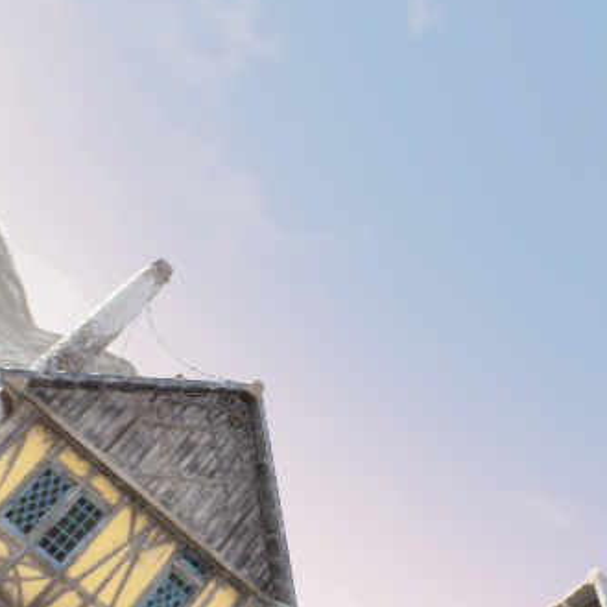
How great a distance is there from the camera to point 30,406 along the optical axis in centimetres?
1030

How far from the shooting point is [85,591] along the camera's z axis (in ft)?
31.6

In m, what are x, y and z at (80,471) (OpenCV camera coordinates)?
(-4.17, 3.17, 10.29)

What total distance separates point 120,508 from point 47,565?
5.25 feet

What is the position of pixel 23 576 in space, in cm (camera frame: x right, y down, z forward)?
(-492, 479, 931)

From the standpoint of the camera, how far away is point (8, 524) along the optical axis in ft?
31.1

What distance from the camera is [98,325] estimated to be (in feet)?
52.8

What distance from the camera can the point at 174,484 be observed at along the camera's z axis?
35.1ft

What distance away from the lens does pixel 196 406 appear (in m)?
11.4

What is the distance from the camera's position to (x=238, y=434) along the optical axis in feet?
37.9

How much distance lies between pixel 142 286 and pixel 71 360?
304cm

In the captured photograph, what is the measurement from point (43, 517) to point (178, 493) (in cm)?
245

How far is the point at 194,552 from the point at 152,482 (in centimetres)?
165

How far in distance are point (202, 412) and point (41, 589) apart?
433 centimetres

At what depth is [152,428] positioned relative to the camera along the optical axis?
10.9 metres

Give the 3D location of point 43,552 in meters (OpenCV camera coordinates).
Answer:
(-4.65, 4.46, 9.57)

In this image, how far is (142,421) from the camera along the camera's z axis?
10.8m
